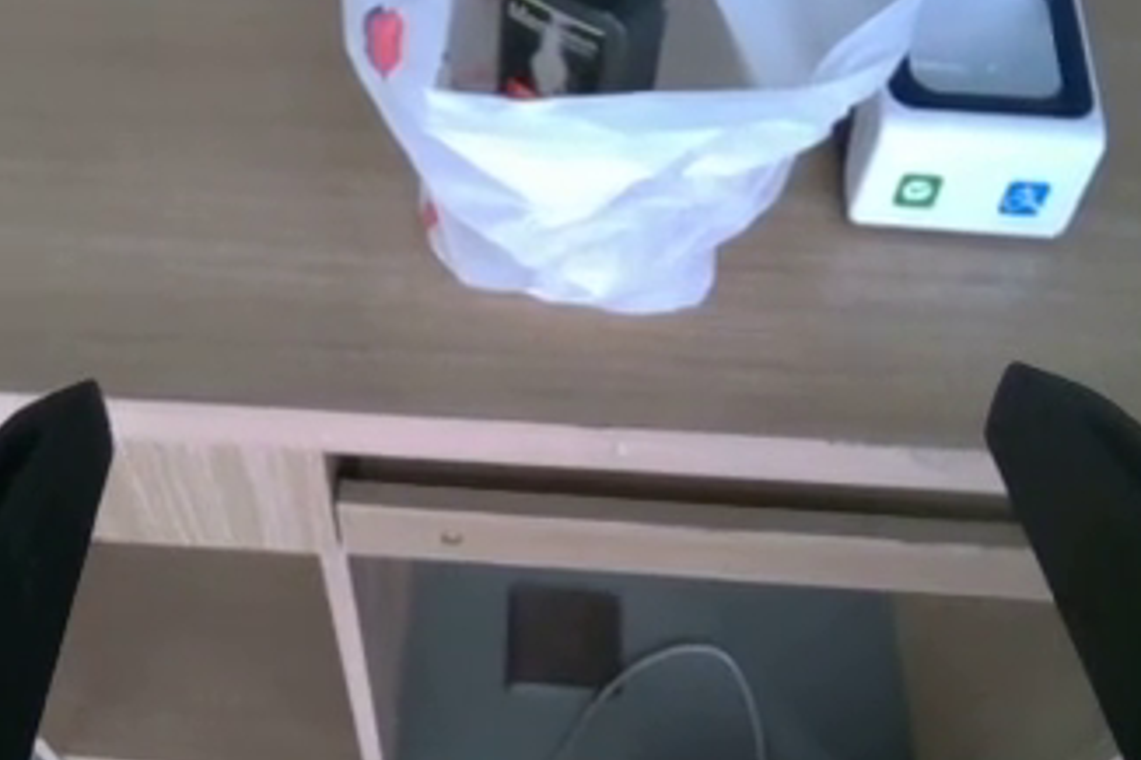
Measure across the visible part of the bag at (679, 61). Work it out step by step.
Physical size ~ 19.7 cm
Opposite edges: (355, 61), (897, 61)
Apparent size = 897 - 355 = 542 px
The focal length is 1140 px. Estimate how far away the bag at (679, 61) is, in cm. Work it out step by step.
Distance from the camera = focal length * physical size / apparent size = 1140 * 19.7 / 542 = 41.4 cm
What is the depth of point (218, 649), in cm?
101.9
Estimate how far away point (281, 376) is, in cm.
45.8
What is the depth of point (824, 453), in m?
0.450
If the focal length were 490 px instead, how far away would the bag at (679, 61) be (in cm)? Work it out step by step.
Distance from the camera = focal length * physical size / apparent size = 490 * 19.7 / 542 = 17.8 cm
